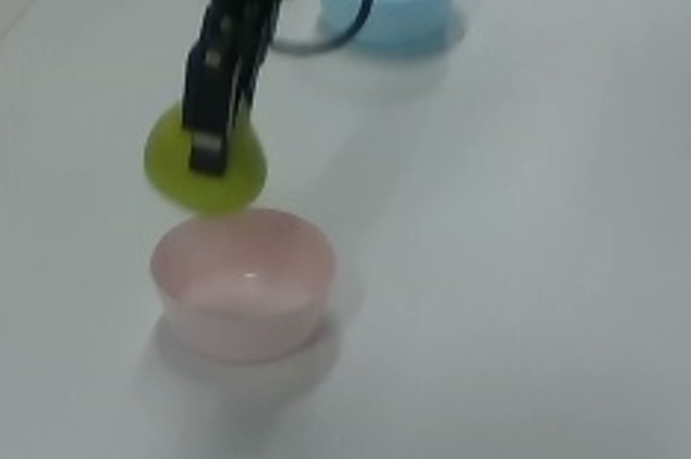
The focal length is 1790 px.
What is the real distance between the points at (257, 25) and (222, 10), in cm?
3.2
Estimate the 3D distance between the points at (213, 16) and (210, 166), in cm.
9.8
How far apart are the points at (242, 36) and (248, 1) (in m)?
0.022
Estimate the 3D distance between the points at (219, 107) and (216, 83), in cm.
1.7
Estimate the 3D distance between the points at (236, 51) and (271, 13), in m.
0.046
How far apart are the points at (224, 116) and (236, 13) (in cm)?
5.7
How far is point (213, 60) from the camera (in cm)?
97.1
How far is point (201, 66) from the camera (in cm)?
97.2
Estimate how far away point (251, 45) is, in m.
1.008
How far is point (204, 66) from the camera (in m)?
0.971
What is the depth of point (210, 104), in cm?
98.8
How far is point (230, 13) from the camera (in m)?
0.981
